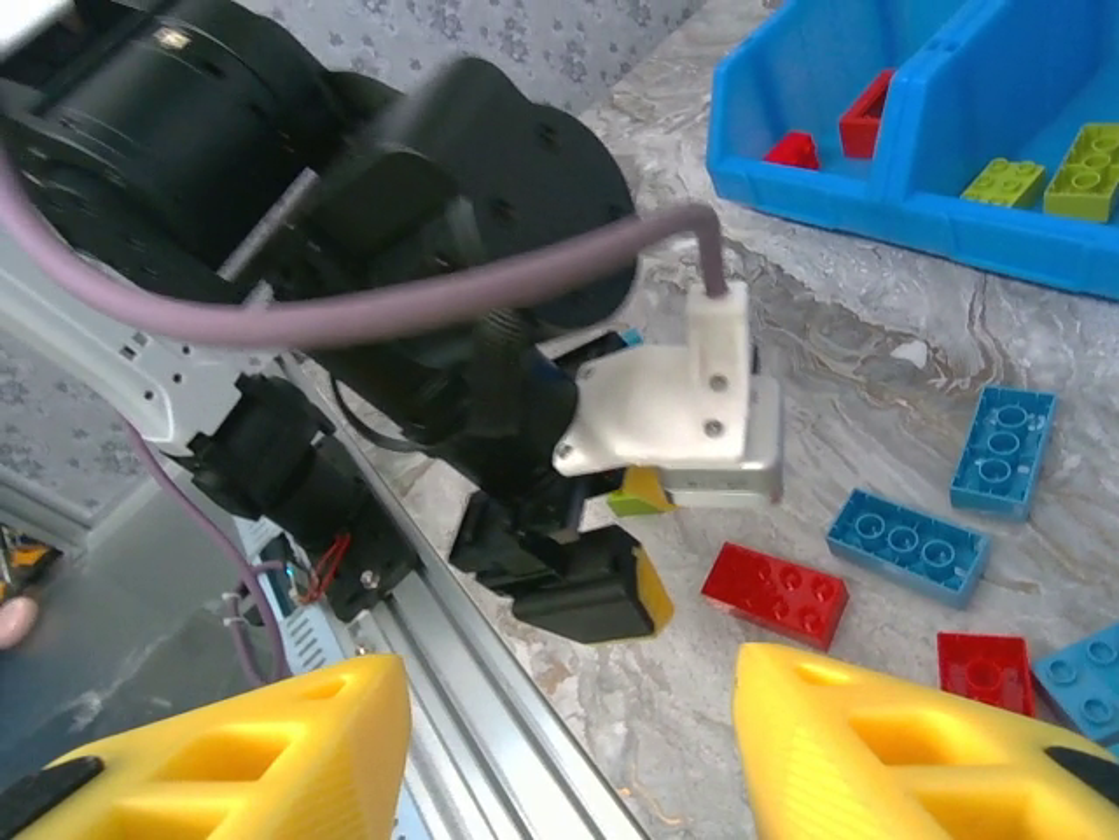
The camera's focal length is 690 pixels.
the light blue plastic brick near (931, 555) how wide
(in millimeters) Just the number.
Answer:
35
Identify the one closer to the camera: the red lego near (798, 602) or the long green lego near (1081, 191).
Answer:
red lego
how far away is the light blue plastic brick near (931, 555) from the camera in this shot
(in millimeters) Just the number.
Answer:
316
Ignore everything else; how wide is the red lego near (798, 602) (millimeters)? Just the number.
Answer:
33
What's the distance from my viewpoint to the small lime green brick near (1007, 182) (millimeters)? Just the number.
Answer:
414
